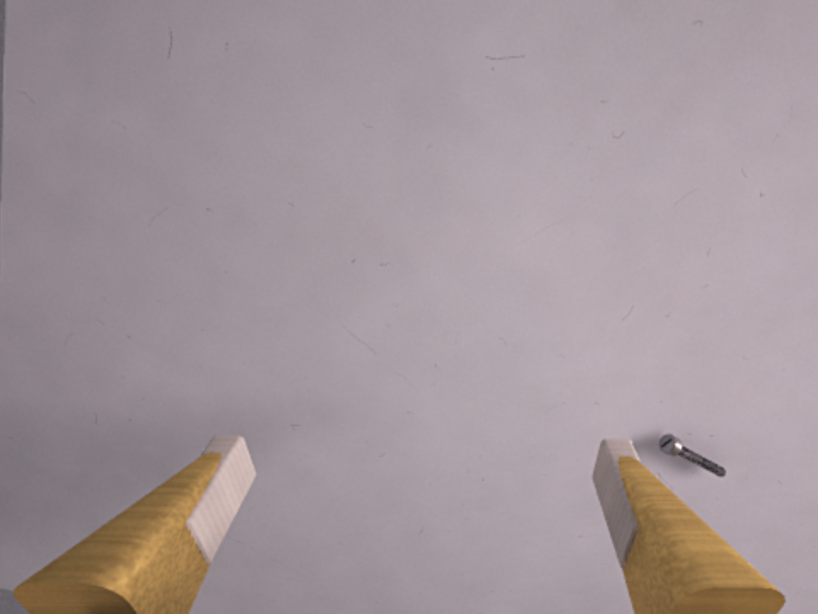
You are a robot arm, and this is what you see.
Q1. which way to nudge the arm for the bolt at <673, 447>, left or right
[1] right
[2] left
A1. [1] right

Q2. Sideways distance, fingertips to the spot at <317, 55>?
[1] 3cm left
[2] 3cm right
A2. [1] 3cm left

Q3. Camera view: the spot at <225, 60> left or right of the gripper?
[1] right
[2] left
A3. [2] left

